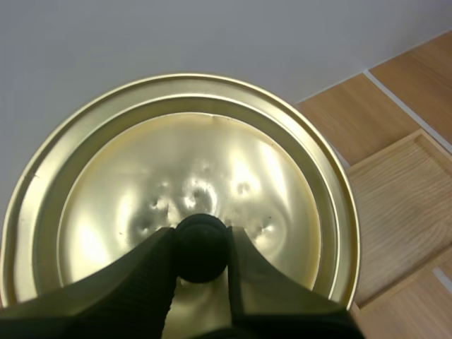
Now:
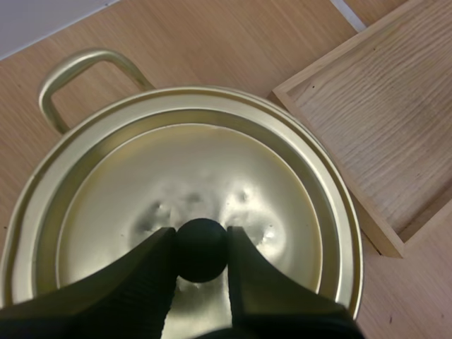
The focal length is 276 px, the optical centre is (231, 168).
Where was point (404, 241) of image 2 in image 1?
[361, 308]
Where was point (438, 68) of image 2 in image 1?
[398, 195]
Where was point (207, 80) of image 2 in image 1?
hidden
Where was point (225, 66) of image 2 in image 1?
hidden
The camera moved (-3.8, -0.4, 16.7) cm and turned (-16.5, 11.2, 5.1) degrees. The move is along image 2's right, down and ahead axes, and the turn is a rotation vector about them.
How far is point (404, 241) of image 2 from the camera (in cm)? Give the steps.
Same point in image 1: (361, 308)
Lens distortion: small
Without the rotation = (361, 308) rotated by (16.5, -11.2, -5.1) degrees = (298, 205)
Disparity in x = 298 - 404 = -106 px
Pixels from centre = 298 - 231 = 67 px
Depth = (focal length * move right - pixels from centre * move ahead) / disparity = (276 * (-3.8) - 67 * 16.7) / (-106) = (-1048.8 - 1118.9) / (-106) = -2167.7 / (-106) = 20.4 cm
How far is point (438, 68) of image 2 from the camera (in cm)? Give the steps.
Same point in image 1: (398, 195)
Lens distortion: small
Without the rotation = (398, 195) rotated by (16.5, -11.2, -5.1) degrees = (332, 104)
Disparity in x = 332 - 438 = -106 px
Pixels from centre = 332 - 231 = 101 px
Depth = (focal length * move right - pixels from centre * move ahead) / disparity = (276 * (-3.8) - 101 * 16.7) / (-106) = (-1048.8 - 1686.7) / (-106) = -2735.5 / (-106) = 25.8 cm
